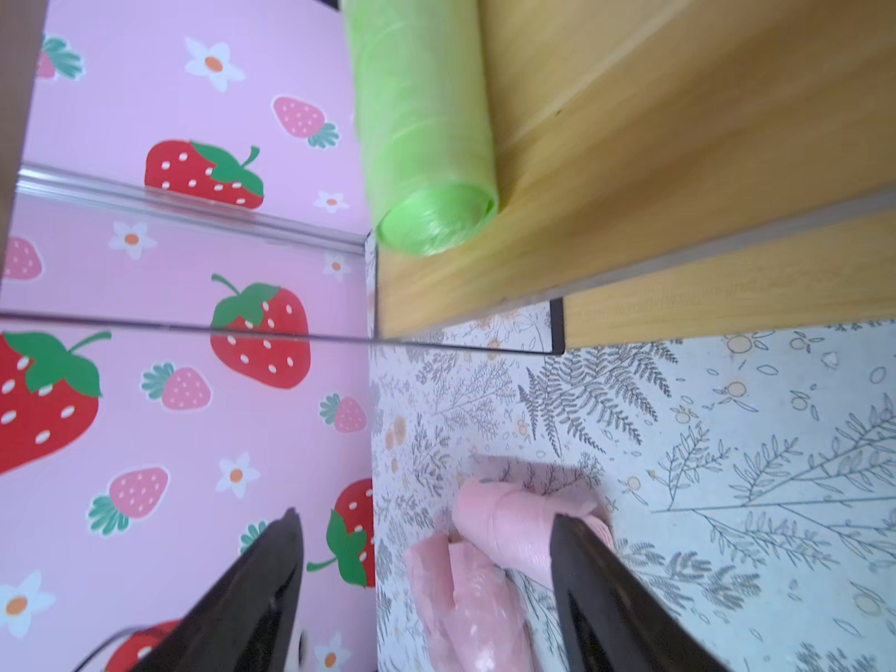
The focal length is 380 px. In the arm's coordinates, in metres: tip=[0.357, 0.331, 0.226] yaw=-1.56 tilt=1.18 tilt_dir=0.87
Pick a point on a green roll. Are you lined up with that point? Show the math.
Green roll: at (415, 40)
Where the gripper would land if it went straight down: (785, 476)
Offset right in the picture ≈ -0.005 m
Offset up in the picture ≈ 0.144 m
Picture right, in the arm's axes = (cos(yaw), sin(yaw)) = (cos(-1.56), sin(-1.56)) = (0.011, -1.000)
Picture up, in the arm's axes = (-sin(yaw), cos(yaw)) = (1.000, 0.011)
Move = offset right * picture right + offset up * picture up = -0.005 * (0.011, -1.000) + 0.144 * (1.000, 0.011) = (0.144, 0.007) m
Goal = tip + move = (0.357, 0.331) + (0.144, 0.007) = (0.501, 0.338) m
Distance to move = sqrt(0.144^2 + 0.007^2) = 0.144 m
Lined up (within 0.02 m)? 0.144 >= 0.02, so no
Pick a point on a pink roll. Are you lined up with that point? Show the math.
Pink roll: at (502, 516)
Where the gripper would land if it went straight down: (785, 476)
Offset right in the picture ≈ -0.164 m
Offset up in the picture ≈ -0.049 m
Picture right, in the arm's axes = (cos(yaw), sin(yaw)) = (cos(-1.56), sin(-1.56)) = (0.011, -1.000)
Picture up, in the arm's axes = (-sin(yaw), cos(yaw)) = (1.000, 0.011)
Move = offset right * picture right + offset up * picture up = -0.164 * (0.011, -1.000) + (-0.049) * (1.000, 0.011) = (-0.051, 0.163) m
Goal = tip + move = (0.357, 0.331) + (-0.051, 0.163) = (0.306, 0.494) m
Distance to move = sqrt((-0.051)^2 + 0.163^2) = 0.171 m
Lined up (within 0.02 m)? 0.171 >= 0.02, so no
